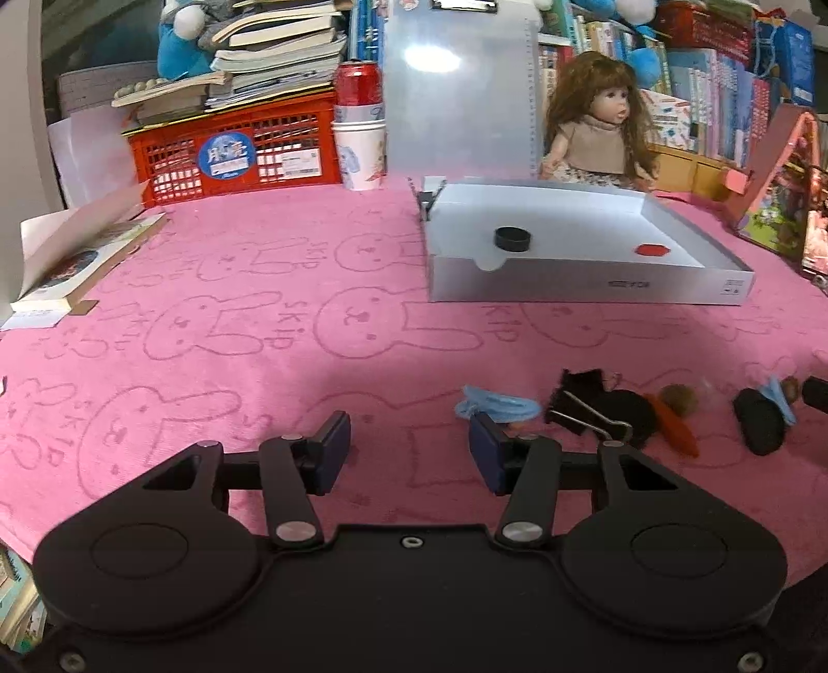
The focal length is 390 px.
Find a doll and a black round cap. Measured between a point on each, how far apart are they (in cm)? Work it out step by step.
Doll: pixel (599, 125), depth ≈ 45.4 cm
Black round cap: pixel (513, 239), depth ≈ 33.1 cm
Offset in the image plane ≈ 27.8 cm
Depth offset = 45.4 − 33.1 = 12.3 cm
Distance = √(offset in the image plane² + depth offset²) = √(27.8² + 12.3²) = 30.4 cm
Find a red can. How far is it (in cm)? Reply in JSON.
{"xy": [357, 83], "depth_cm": 41.5}
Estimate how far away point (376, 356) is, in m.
0.220
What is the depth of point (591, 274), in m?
0.248
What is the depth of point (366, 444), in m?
0.171
